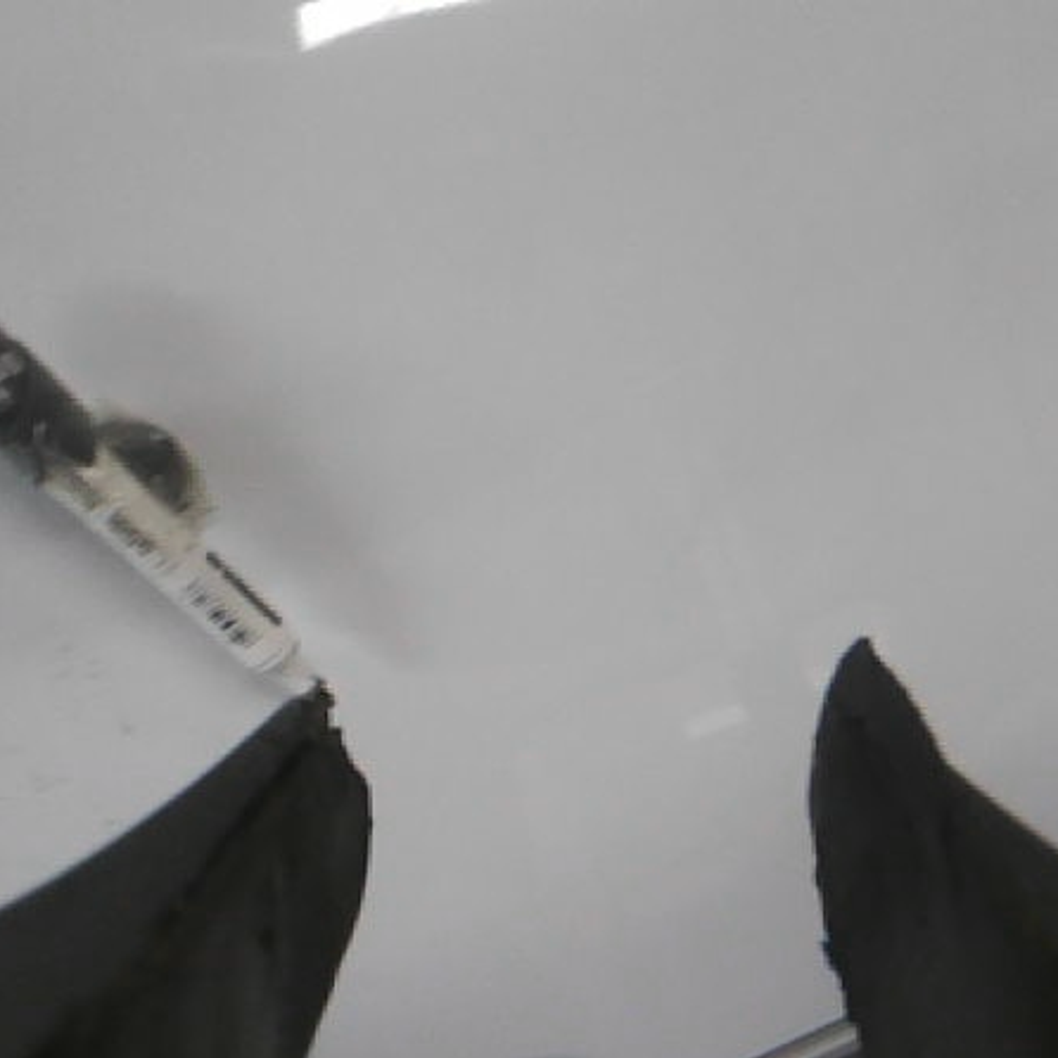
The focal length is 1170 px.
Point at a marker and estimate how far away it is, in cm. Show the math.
Pixel: (119, 473)
Opposite edges: (100, 535), (179, 443)
Apparent size = √((179 − 100)² + (535 − 443)²) = 121 px
Real size ≈ 3.0 cm
Depth = focal length × real size ÷ apparent size = 1170 × 3.0 ÷ 121 = 29.0 cm
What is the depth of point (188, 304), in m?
0.292
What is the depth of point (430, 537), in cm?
32.7
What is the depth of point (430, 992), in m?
0.376
